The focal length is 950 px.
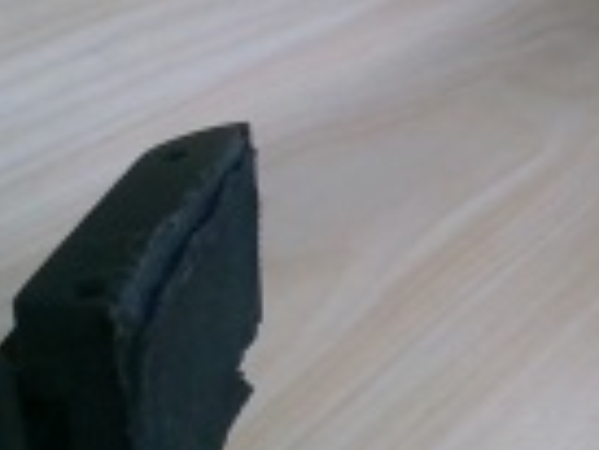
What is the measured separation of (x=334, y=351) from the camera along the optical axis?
0.23m

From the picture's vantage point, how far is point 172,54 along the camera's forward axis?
9.50 inches

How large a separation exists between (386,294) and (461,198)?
0.04 metres

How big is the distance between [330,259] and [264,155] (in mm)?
31

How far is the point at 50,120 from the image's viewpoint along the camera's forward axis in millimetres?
226

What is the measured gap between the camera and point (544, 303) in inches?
9.88

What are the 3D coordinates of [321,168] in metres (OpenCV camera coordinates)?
(0.006, -0.015, 0.244)

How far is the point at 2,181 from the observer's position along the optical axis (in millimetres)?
218

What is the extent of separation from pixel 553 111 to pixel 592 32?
0.04 m

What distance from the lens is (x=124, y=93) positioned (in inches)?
9.19

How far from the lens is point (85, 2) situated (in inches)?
9.38

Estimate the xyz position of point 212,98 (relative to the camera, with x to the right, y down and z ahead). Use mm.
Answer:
(-21, -32, 240)

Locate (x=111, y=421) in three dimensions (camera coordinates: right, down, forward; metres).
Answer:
(-0.013, 0.014, 0.074)

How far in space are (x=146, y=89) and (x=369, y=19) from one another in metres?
0.07

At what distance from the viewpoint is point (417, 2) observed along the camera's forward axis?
0.27 m

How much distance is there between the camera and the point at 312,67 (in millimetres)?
253
